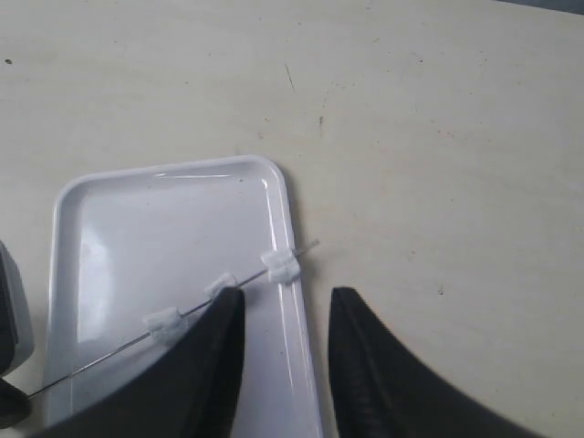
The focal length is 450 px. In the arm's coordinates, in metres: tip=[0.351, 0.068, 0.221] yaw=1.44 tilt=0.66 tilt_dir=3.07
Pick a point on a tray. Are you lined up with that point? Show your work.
Tray: at (144, 236)
Going straight down, the gripper lands at: (295, 333)
Error right in the picture ≈ -0.129 m
Error up in the picture ≈ 0.078 m
Picture right, in the arm's axes = (cos(yaw), sin(yaw)) = (cos(1.44), sin(1.44)) = (0.130, 0.991)
Picture up, in the arm's axes = (-sin(yaw), cos(yaw)) = (-0.991, 0.130)
Move = error right × picture right + error up × picture up = -0.129 × (0.130, 0.991) + 0.078 × (-0.991, 0.130) = (-0.094, -0.118) m
Target = tip + move = (0.351, 0.068) + (-0.094, -0.118) = (0.257, -0.050) m
Length of the move = √((-0.094)² + (-0.118)²) = 0.151 m
Lined up (within 0.02 m)? 0.151 ≥ 0.02, so no
